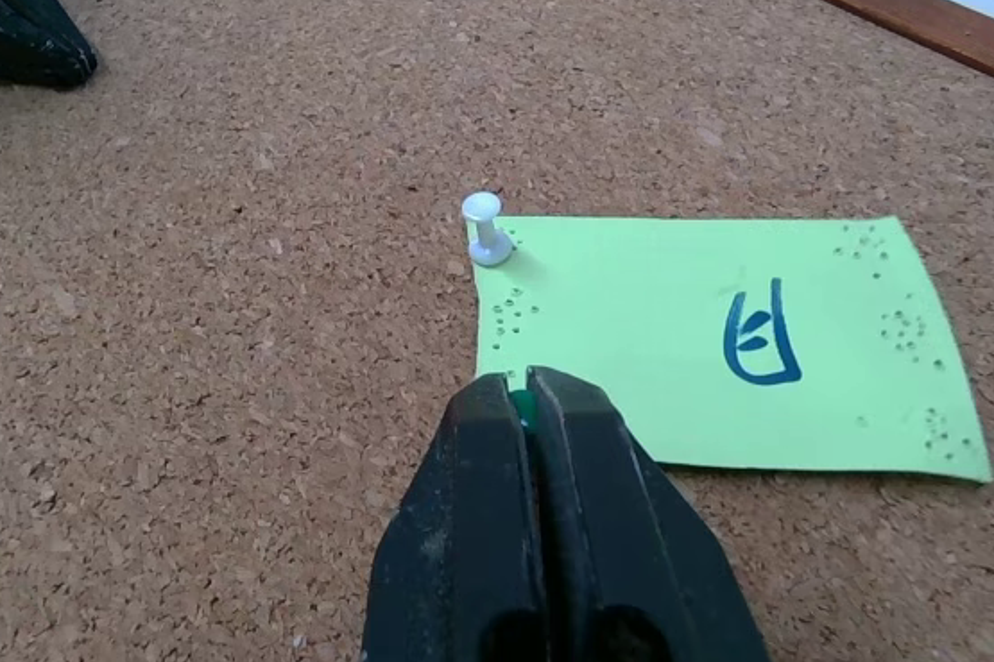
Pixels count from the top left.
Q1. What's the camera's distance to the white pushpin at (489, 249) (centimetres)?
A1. 13.0

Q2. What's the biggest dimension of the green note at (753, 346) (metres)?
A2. 0.079

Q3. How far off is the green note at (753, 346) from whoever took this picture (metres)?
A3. 0.119

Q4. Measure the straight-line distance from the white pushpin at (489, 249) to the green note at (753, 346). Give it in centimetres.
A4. 4.8

